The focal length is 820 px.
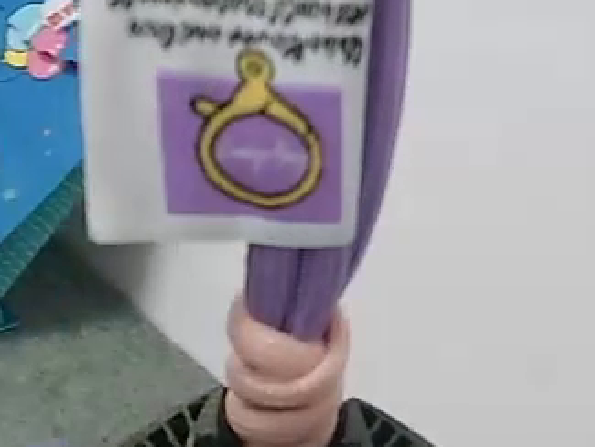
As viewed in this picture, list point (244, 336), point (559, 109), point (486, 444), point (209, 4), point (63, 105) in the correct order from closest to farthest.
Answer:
point (209, 4) < point (244, 336) < point (559, 109) < point (486, 444) < point (63, 105)

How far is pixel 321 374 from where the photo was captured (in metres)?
0.104

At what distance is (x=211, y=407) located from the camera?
0.117 meters

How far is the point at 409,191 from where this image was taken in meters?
0.469

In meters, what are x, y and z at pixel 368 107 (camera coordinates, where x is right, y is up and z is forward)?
(0.008, 0.013, 0.090)

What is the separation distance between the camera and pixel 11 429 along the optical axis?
0.489 meters

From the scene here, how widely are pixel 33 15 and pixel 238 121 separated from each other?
1.778ft

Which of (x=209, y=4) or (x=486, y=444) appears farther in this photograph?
(x=486, y=444)

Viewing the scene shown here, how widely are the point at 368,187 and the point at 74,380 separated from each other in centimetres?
48.4

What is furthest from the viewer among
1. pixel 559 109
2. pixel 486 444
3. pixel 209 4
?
pixel 486 444

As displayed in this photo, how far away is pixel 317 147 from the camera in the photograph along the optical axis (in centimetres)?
8.6

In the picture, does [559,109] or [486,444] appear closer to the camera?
[559,109]

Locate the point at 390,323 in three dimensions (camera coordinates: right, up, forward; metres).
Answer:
(0.056, -0.060, 0.492)

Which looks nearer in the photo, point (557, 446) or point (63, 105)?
point (557, 446)

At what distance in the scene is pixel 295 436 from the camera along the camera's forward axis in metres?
0.111

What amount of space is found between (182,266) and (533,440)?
10.79 inches

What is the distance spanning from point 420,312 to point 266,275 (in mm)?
391

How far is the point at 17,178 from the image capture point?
0.532 m

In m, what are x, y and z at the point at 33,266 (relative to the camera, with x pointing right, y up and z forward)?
(-0.199, -0.033, 0.635)

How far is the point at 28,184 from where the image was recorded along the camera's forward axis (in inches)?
20.81

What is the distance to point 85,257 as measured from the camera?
0.656m

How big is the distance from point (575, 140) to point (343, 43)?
351 millimetres
